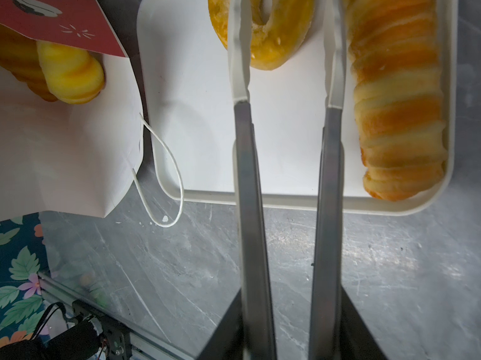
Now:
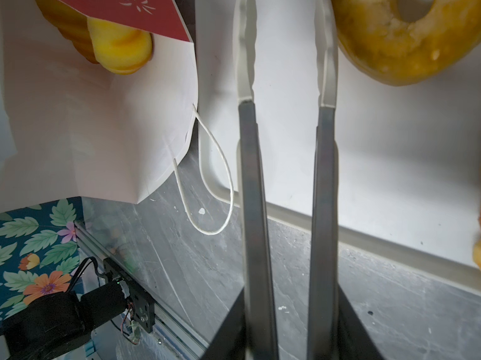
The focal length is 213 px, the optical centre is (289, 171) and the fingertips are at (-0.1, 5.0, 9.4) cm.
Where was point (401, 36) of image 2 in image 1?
[258, 33]
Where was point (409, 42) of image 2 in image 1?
[262, 35]
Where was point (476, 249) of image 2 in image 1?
[363, 179]
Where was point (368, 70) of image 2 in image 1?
[251, 61]
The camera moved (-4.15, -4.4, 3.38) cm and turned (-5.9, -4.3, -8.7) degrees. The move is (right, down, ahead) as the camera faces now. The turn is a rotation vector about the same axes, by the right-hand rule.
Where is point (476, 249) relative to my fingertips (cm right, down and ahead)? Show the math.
Same point in image 1: (363, 179)
Lens distortion: small
Corrected for the turn = (363, 179) rotated by (5.9, 4.3, 8.7) degrees = (381, 170)
Shift in x = 381 - 476 = -95 px
Pixels from centre = 381 - 289 = 92 px
Depth = (focal length * move right - pixels from centre * move ahead) / shift = (213 * (-4.15) - 92 * 3.38) / (-95) = (-883.95 - 310.96) / (-95) = -1194.91 / (-95) = 12.6 cm
Right of the camera ~ 11.1 cm
Down from the camera ~ 4.3 cm
From the fingertips = (right, down, depth) - fingertips = (11.1, 4.3, 12.6) - (-0.1, 5.0, 9.4) = (11.2, -0.7, 3.2) cm
Is that point where the fingertips would close? no
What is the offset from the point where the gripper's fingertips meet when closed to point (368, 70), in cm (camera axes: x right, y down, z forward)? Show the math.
Same point in image 1: (251, 61)
Lens distortion: small
Corrected for the turn = (251, 61) rotated by (5.9, 4.3, 8.7) degrees = (285, 29)
Shift in x = 285 - 368 = -83 px
Pixels from centre = 285 - 289 = -4 px
Depth = (focal length * move right - pixels from centre * move ahead) / shift = (213 * (-4.15) - (-4) * 3.38) / (-83) = (-883.95 - (-13.52)) / (-83) = -870.43 / (-83) = 10.5 cm
Right of the camera ~ 3.9 cm
Down from the camera ~ -4.7 cm
From the fingertips = (right, down, depth) - fingertips = (3.9, -4.7, 10.5) - (-0.1, 5.0, 9.4) = (4.0, -9.7, 1.1) cm
Is that point where the fingertips would close? no
